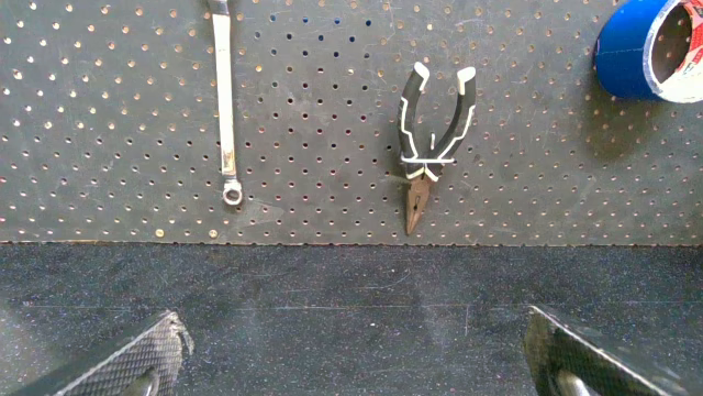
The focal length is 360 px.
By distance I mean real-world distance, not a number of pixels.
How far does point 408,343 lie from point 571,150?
24.3cm

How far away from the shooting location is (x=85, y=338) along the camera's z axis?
259mm

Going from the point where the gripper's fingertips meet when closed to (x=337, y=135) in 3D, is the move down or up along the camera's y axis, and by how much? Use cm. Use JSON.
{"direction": "up", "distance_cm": 9.3}

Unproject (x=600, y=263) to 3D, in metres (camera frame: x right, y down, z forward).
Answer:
(0.264, 0.066, 0.363)

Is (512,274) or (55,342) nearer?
(55,342)

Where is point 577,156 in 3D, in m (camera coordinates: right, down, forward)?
(0.228, -0.041, 0.345)

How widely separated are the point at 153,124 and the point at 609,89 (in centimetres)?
40.6

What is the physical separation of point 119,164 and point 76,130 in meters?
0.043

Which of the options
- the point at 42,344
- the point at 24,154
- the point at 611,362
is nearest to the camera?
the point at 611,362

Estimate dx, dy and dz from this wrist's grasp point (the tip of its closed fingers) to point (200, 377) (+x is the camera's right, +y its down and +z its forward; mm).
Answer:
(-97, 84, 141)

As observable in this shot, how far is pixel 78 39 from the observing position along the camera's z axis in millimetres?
282

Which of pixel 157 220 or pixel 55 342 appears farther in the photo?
pixel 157 220

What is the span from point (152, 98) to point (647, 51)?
0.394 metres

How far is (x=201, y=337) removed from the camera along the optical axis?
0.265 m

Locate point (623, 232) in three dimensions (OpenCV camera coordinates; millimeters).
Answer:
(302, 36, 381)

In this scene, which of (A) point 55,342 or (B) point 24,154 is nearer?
(A) point 55,342

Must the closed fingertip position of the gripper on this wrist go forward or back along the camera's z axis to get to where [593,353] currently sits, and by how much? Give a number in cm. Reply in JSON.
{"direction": "back", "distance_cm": 2.9}

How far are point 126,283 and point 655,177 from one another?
516 mm

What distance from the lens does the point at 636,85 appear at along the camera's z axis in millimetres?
282

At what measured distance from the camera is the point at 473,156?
33.9 cm

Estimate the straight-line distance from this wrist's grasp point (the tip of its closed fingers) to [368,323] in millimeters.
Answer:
199

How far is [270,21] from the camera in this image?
28.5cm

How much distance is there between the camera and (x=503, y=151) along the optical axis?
13.30 inches

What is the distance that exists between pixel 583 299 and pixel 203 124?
1.229 ft

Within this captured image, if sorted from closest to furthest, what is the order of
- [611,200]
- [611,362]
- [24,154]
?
[611,362] < [24,154] < [611,200]

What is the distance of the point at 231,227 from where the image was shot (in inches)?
13.91

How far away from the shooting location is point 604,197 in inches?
14.29
